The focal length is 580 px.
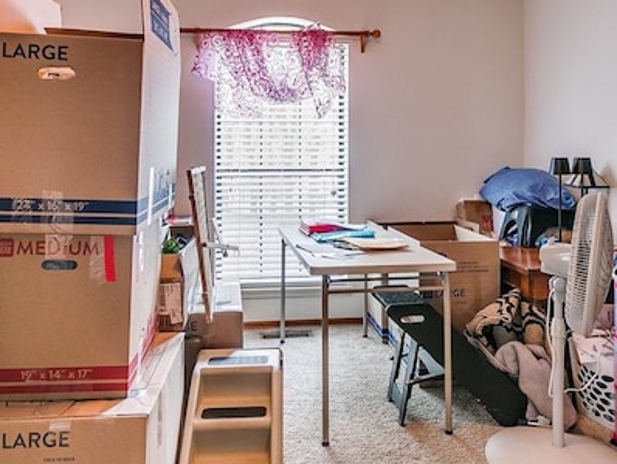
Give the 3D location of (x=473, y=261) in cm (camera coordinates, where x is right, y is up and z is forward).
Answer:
(96, -17, 331)

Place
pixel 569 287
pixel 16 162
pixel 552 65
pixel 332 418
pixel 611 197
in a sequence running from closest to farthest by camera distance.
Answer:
pixel 16 162 → pixel 569 287 → pixel 332 418 → pixel 611 197 → pixel 552 65

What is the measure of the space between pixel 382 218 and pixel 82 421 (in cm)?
306

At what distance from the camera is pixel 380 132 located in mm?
4299

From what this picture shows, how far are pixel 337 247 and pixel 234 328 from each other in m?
0.72

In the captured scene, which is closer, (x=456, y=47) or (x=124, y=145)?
(x=124, y=145)

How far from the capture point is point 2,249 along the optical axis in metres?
1.67

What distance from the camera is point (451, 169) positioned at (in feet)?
14.4

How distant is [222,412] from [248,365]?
0.60 ft

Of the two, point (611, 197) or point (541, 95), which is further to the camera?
point (541, 95)

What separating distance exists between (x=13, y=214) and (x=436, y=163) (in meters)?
3.28

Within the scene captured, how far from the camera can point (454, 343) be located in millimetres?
2938

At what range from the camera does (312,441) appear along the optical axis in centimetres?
257

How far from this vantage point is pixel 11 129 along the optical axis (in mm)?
1613

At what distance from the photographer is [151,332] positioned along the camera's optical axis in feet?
6.86

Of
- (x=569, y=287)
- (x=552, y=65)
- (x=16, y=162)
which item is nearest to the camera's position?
(x=16, y=162)

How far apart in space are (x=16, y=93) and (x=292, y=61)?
269cm

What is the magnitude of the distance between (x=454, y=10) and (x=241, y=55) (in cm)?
165

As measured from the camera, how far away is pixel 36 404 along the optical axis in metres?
1.69

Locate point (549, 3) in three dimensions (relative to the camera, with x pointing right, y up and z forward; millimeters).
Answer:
(1705, 1611, 3910)

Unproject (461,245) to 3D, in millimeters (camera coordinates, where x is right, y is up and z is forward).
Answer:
(884, -79, 3314)

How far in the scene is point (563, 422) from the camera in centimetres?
233
